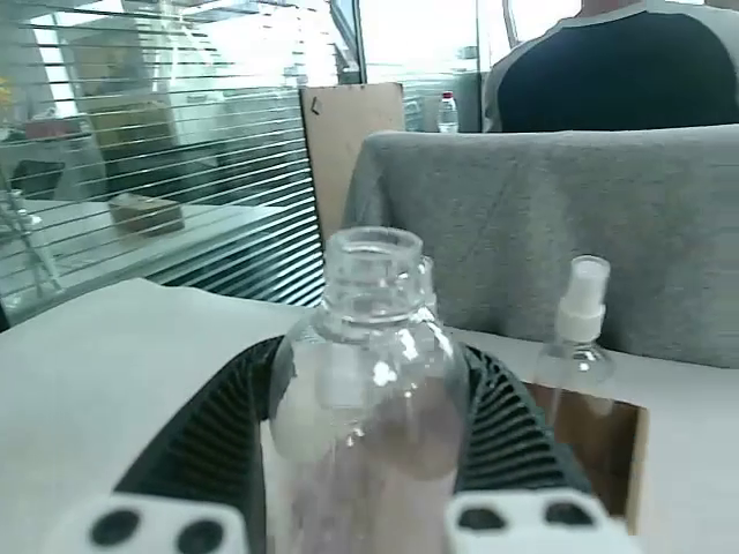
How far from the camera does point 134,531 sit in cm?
7.0

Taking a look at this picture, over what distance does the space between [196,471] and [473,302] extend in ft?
1.506

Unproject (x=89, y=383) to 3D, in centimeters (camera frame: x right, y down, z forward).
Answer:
(-29.7, 10.9, 53.6)

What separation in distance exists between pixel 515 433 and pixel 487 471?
0.011 metres

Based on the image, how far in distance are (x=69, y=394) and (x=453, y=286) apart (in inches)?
15.54

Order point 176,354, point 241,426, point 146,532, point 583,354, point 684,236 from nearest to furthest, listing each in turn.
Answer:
point 146,532 < point 241,426 < point 583,354 < point 684,236 < point 176,354

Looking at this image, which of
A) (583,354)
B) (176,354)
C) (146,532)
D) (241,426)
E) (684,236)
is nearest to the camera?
(146,532)

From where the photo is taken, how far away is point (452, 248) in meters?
0.499

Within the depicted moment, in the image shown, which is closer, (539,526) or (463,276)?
(539,526)

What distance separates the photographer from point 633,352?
1.613 ft

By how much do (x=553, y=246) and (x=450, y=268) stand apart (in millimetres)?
98

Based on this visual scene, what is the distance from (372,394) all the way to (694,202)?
390 millimetres

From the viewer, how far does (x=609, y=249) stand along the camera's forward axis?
0.446m

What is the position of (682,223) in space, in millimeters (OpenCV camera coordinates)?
(237, -42, 409)

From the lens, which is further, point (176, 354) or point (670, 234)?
point (176, 354)

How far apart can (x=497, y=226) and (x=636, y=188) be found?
116 mm

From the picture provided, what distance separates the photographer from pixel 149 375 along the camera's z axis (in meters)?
0.547

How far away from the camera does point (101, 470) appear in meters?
0.406

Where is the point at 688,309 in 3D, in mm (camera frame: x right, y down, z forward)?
(256, 27, 434)

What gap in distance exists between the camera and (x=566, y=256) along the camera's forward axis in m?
0.465

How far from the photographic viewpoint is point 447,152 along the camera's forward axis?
483mm

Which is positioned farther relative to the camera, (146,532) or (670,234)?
(670,234)

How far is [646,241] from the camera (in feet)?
1.402
